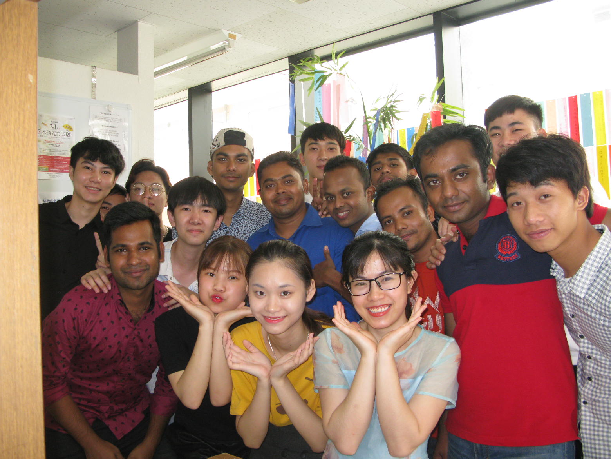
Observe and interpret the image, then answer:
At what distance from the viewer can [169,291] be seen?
5.84ft

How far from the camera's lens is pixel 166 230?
114 inches

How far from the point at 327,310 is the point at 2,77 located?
1.71m

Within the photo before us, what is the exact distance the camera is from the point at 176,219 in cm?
232

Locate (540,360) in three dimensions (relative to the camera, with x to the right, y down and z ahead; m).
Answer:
(0.69, 0.39, 1.38)

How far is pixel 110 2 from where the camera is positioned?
12.1 ft

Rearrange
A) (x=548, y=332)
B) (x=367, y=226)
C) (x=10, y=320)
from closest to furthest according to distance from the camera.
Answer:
(x=10, y=320)
(x=548, y=332)
(x=367, y=226)

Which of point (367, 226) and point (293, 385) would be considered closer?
point (293, 385)

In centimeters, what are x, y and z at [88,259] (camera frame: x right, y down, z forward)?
(-114, 15, 245)

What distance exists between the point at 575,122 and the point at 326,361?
2.71 m

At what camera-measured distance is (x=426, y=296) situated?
185 centimetres

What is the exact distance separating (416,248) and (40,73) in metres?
3.20

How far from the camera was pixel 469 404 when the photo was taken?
146 centimetres

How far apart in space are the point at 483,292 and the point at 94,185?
6.69 feet

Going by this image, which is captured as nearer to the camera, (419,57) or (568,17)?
(568,17)

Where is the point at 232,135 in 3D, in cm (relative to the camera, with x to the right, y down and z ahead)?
(-45, -57, 286)

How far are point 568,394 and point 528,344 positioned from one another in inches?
7.1

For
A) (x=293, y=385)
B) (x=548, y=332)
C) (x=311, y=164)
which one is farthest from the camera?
(x=311, y=164)

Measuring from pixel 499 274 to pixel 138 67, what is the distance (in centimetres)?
375

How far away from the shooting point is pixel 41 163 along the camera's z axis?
3501 mm

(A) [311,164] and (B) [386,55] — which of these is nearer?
(A) [311,164]

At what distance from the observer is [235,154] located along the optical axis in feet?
9.22

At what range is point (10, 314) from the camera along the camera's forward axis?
57cm
